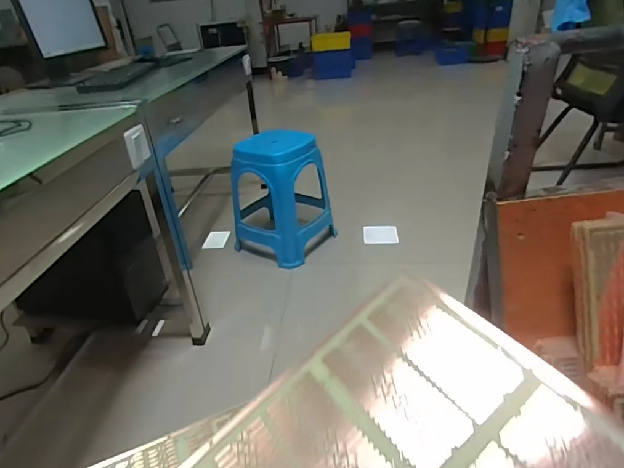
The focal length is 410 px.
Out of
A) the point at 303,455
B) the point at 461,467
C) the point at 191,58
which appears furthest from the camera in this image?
the point at 191,58

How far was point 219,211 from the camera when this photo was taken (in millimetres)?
2419

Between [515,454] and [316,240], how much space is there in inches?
63.12

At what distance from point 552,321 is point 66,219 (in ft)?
2.83

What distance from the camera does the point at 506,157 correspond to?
54.2 cm

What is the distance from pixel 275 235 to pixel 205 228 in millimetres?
863

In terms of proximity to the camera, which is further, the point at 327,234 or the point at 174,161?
the point at 174,161

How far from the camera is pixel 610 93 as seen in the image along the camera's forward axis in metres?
1.77

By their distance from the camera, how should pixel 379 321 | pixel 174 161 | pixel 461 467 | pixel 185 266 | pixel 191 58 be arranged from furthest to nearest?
pixel 174 161 > pixel 191 58 > pixel 185 266 > pixel 379 321 > pixel 461 467

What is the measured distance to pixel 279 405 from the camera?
30.9 cm

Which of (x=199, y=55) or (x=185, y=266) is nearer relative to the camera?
(x=185, y=266)

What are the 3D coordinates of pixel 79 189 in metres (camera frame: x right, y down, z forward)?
(-0.478, -0.091, 0.830)

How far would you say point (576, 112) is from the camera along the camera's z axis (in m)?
1.92

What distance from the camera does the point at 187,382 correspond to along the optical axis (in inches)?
47.49

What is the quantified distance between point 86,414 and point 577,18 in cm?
216.8

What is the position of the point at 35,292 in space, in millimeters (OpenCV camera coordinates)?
(-882, 185, 1285)

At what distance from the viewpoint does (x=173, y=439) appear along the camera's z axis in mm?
476

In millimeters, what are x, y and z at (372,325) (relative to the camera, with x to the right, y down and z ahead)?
(47, 72, 329)

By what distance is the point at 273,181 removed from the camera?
1553mm

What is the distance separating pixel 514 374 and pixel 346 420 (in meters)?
0.12

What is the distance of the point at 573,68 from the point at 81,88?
6.840 feet

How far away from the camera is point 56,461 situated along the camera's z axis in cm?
93.1

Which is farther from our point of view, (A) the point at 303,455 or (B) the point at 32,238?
(B) the point at 32,238
